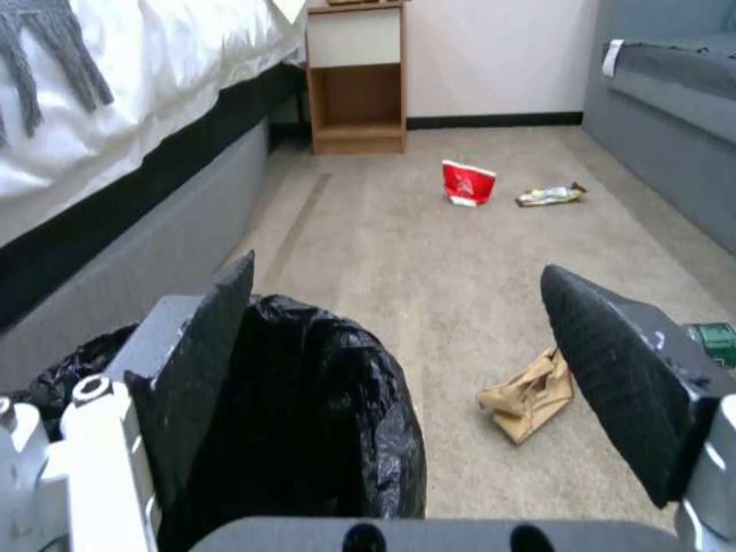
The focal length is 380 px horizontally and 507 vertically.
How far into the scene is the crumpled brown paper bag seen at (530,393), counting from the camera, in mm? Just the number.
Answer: 542
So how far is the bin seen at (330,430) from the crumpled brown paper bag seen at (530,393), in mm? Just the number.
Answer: 361
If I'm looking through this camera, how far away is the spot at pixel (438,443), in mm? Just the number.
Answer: 540
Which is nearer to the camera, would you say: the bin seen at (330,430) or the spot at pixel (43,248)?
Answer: bin seen at (330,430)
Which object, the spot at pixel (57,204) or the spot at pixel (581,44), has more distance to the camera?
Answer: spot at pixel (581,44)
